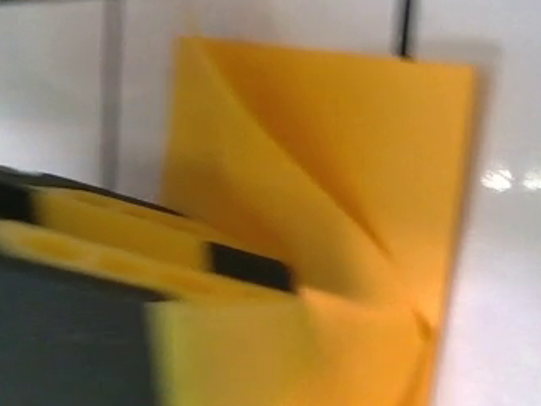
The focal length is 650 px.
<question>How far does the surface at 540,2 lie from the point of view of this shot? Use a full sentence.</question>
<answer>Looking through the camera, the surface at 540,2 is about 0.116 meters away.</answer>
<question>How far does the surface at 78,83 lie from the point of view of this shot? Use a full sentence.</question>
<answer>Looking through the camera, the surface at 78,83 is about 0.212 meters away.</answer>
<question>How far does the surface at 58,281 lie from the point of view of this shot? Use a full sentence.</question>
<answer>Looking through the camera, the surface at 58,281 is about 0.099 meters away.</answer>
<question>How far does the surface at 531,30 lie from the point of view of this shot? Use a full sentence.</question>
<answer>Looking through the camera, the surface at 531,30 is about 0.117 meters away.</answer>
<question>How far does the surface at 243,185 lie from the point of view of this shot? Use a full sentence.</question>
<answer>Looking through the camera, the surface at 243,185 is about 0.166 meters away.</answer>
